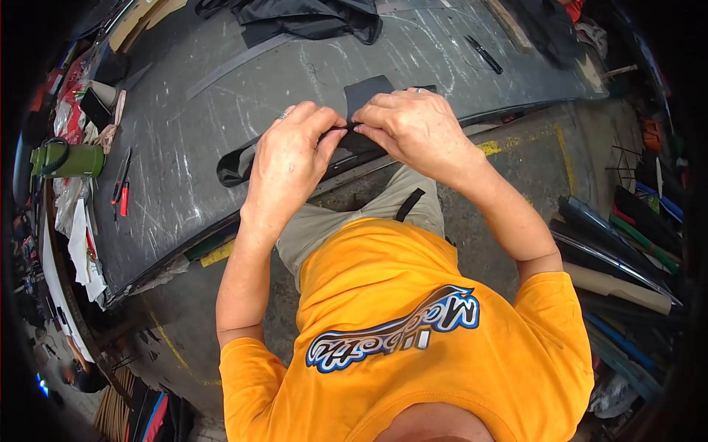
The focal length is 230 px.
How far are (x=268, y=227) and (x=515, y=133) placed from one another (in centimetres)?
162.2

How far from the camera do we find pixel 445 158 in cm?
20.6

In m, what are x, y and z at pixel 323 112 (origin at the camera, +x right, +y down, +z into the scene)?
(-0.031, -0.116, 0.198)

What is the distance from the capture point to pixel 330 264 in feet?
1.163

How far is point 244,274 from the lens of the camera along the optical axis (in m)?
0.248

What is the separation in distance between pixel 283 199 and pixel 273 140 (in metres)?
0.058

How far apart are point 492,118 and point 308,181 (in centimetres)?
120.4

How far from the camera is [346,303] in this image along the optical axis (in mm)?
301

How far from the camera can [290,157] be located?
0.630 ft

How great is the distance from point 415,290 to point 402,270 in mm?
33

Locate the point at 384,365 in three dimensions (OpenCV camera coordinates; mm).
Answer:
(29, 130, 191)

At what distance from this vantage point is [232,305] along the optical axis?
0.888 ft

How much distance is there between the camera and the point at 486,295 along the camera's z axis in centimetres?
26.6

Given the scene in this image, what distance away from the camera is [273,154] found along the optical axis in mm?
191

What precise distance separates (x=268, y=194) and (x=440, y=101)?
197mm

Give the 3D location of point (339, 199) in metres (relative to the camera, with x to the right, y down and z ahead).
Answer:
(-0.082, -0.171, 1.221)

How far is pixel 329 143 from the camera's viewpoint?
234 millimetres
